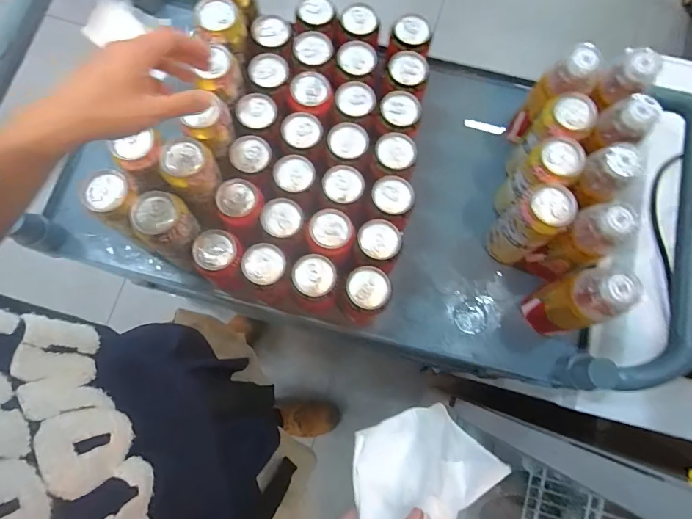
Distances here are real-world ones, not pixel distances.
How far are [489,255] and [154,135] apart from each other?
1.653 ft

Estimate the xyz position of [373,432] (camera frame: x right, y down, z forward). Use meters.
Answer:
(0.025, 0.160, 0.395)

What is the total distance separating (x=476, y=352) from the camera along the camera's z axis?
620 millimetres

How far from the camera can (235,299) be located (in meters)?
0.640

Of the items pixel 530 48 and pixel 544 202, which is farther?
pixel 530 48

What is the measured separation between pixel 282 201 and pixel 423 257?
0.780 ft

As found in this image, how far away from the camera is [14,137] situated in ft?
1.145

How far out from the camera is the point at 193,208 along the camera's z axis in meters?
0.585

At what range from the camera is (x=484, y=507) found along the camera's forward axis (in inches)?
40.63

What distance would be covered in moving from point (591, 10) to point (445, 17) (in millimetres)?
601

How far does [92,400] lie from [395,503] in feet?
0.824

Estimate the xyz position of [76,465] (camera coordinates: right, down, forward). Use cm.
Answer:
(-16.7, 12.8, 26.5)

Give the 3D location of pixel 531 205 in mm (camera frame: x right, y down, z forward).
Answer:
(225, -65, 517)

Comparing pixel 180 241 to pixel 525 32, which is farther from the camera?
pixel 525 32

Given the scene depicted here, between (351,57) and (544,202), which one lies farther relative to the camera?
(351,57)

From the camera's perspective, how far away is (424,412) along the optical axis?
1.264 feet

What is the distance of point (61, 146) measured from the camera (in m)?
0.368

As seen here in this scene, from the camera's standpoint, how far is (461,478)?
1.053 feet

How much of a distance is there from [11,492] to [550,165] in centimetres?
57.5

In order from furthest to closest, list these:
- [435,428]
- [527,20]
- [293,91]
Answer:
[527,20] > [293,91] > [435,428]

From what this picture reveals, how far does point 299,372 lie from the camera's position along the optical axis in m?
1.391

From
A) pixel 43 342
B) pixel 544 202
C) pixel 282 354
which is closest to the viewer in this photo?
pixel 43 342

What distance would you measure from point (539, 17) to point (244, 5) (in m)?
1.739
